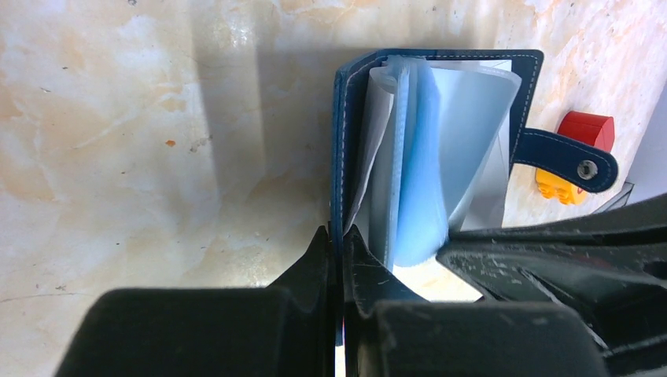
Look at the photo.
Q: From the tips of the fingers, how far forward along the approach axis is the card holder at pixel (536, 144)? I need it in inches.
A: about 2.5 inches
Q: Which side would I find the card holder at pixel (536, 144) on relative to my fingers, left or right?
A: right
